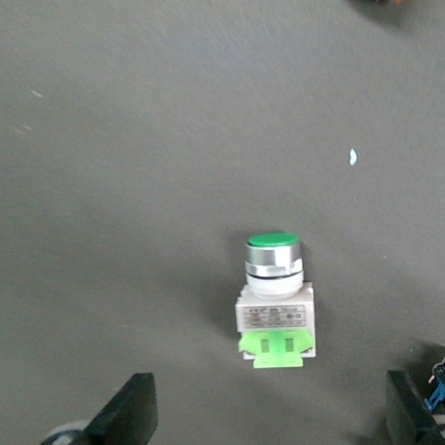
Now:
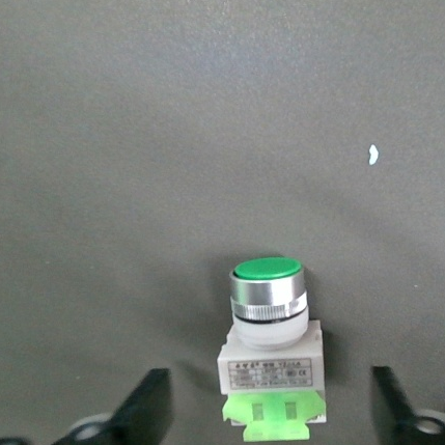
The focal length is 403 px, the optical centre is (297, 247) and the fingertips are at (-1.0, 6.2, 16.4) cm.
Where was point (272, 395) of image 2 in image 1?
[276, 333]
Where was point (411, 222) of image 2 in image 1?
[381, 208]
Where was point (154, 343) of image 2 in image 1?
[183, 297]
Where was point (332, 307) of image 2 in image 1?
[320, 272]
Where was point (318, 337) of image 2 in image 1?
[310, 293]
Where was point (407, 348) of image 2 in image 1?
[378, 304]
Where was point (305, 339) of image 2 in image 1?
[300, 293]
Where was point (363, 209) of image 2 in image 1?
[345, 197]
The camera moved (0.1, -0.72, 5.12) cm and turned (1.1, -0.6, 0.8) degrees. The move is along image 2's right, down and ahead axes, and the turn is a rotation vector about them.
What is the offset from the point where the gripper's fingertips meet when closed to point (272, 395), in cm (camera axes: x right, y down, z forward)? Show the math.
Match in image 1: (276, 333)
Lens distortion: small
With the camera's turn undone = (276, 333) rotated by (-1.1, 0.6, -0.8) degrees = (281, 341)
Disparity in y = 341 - 395 = -54 px
Pixels from centre = 341 - 247 = 94 px
Depth = (focal length * move down - pixels from centre * move ahead) / disparity = (403 * (-0.72) - 94 * 5.12) / (-54) = (-290.16 - 481.28) / (-54) = -771.44 / (-54) = 14.3 cm
Right of the camera = (x - centre x) * depth / focal length = (272 - 297) * 14.3 / 403 = -0.9 cm
Down from the camera = (y - centre y) * depth / focal length = (395 - 247) * 14.3 / 403 = 5.3 cm
From the fingertips = (right, down, depth) - fingertips = (-0.9, 5.3, 14.3) - (-1.0, 6.2, 16.4) = (0.1, -0.9, -2.1) cm
Between the fingers? maybe
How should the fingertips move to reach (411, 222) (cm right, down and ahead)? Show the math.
Match in image 1: (381, 208)
Lens distortion: small
With the camera's turn undone = (381, 208) rotated by (-1.1, 0.6, -0.8) degrees = (385, 215)
Disparity in x = 385 - 411 = -26 px
Pixels from centre = 385 - 297 = 88 px
Depth = (focal length * move right - pixels from centre * move ahead) / disparity = (403 * 0.1 - 88 * 5.12) / (-26) = (40.3 - 450.56) / (-26) = -410.26 / (-26) = 15.8 cm
Right of the camera = (x - centre x) * depth / focal length = (411 - 297) * 15.8 / 403 = 4.5 cm
Down from the camera = (y - centre y) * depth / focal length = (222 - 247) * 15.8 / 403 = -1.0 cm
From the fingertips = (right, down, depth) - fingertips = (4.5, -1.0, 15.8) - (-1.0, 6.2, 16.4) = (5.5, -7.2, -0.6) cm
Between the fingers? no
